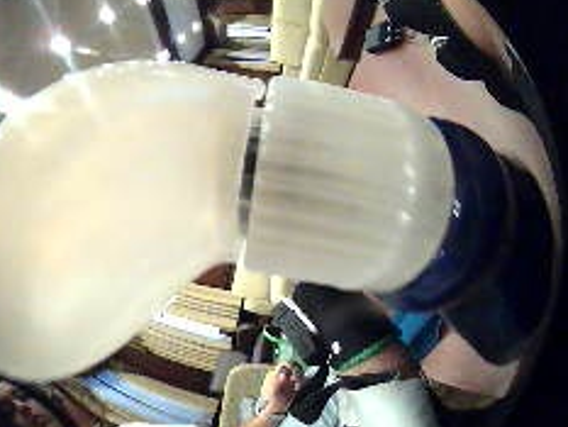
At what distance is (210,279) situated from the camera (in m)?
3.00

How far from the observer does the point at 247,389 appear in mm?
807

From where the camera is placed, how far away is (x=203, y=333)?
100.70 inches

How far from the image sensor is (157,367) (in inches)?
88.83

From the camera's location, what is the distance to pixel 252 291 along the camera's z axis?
5.211ft

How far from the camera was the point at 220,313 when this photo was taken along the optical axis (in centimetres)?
270.3
